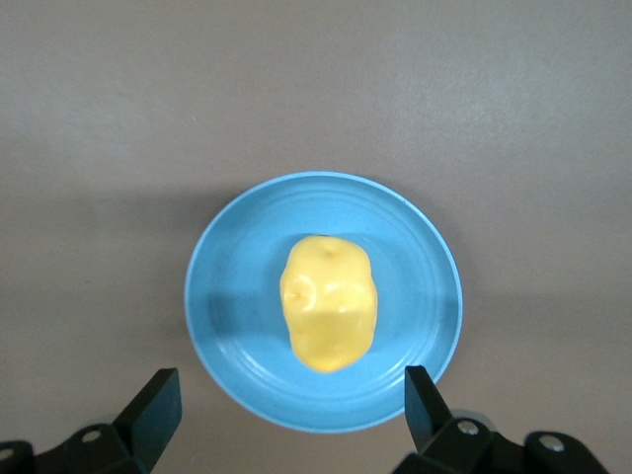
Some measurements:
Would the potato be too wide to fit between fingers spread 2.7 cm apart?
Options: No | Yes
Yes
The plate at column 228, row 286 doesn't move. Which way, right or left, does the potato need to travel in the image to reach it?
Options: left | right
left
